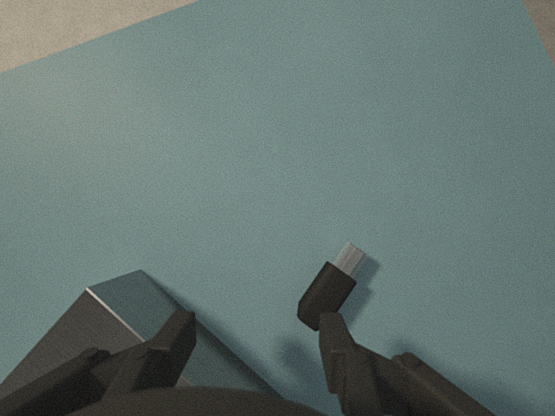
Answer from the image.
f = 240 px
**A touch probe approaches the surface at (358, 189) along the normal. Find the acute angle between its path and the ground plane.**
90 degrees

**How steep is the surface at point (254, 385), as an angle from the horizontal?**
90 degrees

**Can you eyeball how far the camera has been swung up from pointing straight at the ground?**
4 degrees

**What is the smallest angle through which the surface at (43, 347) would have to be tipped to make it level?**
0 degrees

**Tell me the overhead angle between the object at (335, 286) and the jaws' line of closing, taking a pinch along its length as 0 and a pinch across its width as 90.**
55 degrees

